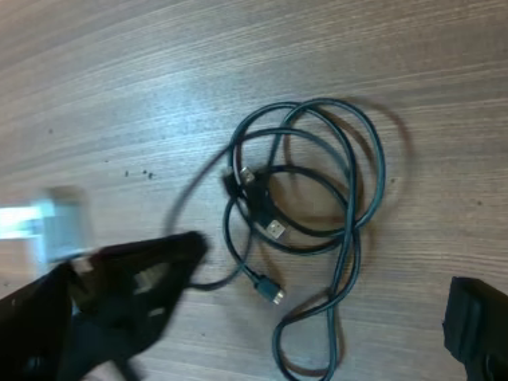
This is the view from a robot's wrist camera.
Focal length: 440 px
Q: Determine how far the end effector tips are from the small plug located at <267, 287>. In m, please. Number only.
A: 0.314
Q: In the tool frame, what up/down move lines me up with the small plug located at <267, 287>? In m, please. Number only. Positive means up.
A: -0.214
